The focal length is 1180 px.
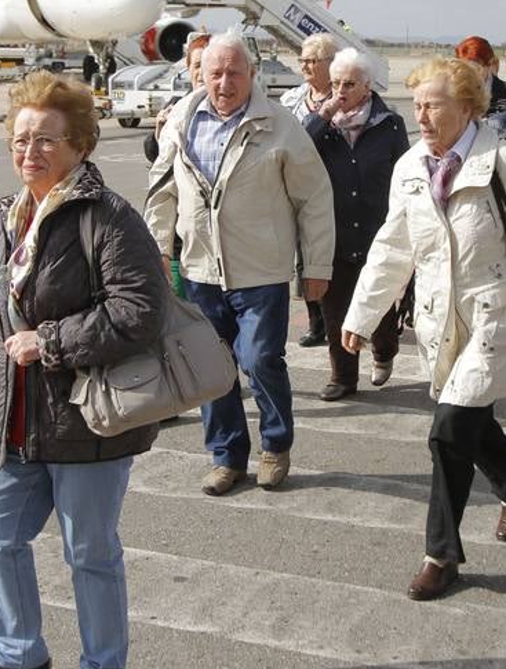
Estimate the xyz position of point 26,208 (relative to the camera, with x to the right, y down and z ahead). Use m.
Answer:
(-0.62, -0.34, 3.24)

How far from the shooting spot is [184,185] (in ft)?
16.7

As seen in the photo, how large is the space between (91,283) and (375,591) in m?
1.68

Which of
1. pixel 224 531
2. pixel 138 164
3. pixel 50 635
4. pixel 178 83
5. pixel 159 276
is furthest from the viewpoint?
pixel 178 83

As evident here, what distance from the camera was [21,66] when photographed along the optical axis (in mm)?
32368

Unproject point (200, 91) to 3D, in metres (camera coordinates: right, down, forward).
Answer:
(-0.23, -1.06, 5.10)

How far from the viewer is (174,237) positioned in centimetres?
522

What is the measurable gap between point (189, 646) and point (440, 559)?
0.91 meters

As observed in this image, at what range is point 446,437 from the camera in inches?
157

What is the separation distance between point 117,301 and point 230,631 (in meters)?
1.35

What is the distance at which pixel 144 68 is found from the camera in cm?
2620

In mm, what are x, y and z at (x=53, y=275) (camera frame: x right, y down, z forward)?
(-521, -156, 3095)

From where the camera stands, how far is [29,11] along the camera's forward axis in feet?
104

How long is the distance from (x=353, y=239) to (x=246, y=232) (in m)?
1.42

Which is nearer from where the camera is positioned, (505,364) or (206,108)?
(505,364)

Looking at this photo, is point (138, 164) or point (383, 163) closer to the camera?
point (383, 163)

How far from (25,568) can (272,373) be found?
181 centimetres

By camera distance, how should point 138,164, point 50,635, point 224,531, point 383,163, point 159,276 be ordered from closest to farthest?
point 159,276 < point 50,635 < point 224,531 < point 383,163 < point 138,164

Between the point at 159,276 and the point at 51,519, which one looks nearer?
the point at 159,276

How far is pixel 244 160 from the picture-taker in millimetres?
4884

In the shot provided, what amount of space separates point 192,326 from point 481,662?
4.52ft

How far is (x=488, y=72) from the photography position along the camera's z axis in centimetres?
693

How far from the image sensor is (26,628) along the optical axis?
136 inches
